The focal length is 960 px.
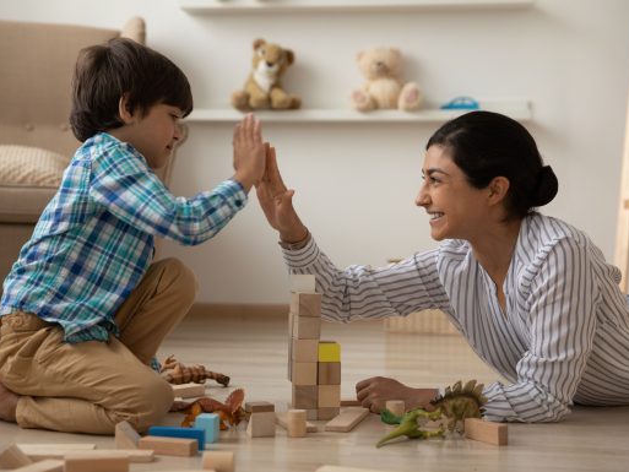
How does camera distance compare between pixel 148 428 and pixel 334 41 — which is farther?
pixel 334 41

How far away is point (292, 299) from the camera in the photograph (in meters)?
1.55

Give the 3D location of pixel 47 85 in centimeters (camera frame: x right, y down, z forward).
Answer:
(-85, -48, 305)

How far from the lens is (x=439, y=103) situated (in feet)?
11.1

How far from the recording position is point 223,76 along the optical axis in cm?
345

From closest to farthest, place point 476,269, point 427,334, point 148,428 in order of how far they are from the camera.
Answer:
point 148,428
point 476,269
point 427,334

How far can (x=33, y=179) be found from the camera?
99.0 inches

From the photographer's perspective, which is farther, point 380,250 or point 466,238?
point 380,250

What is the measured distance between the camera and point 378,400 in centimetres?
162

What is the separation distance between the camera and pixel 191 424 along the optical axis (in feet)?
4.73

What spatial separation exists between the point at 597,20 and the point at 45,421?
2532 mm

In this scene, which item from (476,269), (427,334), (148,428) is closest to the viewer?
(148,428)

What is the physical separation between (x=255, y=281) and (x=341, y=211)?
398 millimetres

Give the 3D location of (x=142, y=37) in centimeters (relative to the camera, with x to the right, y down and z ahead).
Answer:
(-56, -65, 312)

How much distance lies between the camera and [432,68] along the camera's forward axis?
338 centimetres

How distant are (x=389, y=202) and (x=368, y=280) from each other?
1.65 meters

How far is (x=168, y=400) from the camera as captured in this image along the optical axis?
1.46 metres

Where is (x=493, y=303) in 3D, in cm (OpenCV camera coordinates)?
(31, 12, 166)

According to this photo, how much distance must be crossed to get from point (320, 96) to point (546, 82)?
31.0 inches

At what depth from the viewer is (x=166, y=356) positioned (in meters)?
2.35

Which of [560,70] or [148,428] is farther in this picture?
[560,70]

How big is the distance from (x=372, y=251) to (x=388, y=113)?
19.4 inches

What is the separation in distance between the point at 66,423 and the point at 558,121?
2.35 meters
